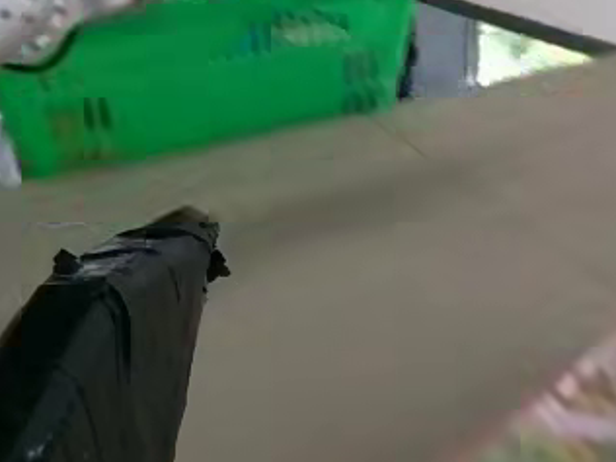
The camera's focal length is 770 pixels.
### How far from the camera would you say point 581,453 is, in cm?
24.9 cm

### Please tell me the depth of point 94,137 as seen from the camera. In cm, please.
61.3 cm

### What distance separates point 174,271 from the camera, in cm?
8.9 cm

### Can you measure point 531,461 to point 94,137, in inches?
18.2 in

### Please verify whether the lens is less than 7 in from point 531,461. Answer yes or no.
no

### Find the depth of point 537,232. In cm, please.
46.2 cm

